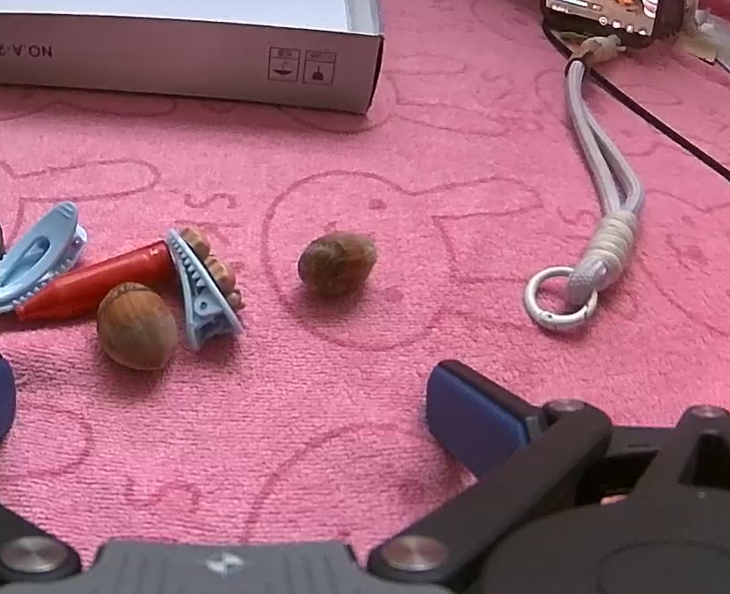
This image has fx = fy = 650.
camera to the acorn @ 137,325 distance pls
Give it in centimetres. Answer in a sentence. I'd say 15.2 cm.
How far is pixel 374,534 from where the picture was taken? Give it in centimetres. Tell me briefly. Depth: 14.2 cm.
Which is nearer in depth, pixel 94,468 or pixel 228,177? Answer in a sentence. Pixel 94,468 is the nearer one.
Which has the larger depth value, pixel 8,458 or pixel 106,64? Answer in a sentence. Pixel 106,64, it's more distant.
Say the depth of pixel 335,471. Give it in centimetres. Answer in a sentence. Its depth is about 15.1 cm.
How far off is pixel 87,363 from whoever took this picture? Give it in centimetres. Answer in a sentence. It's about 15.7 cm away.
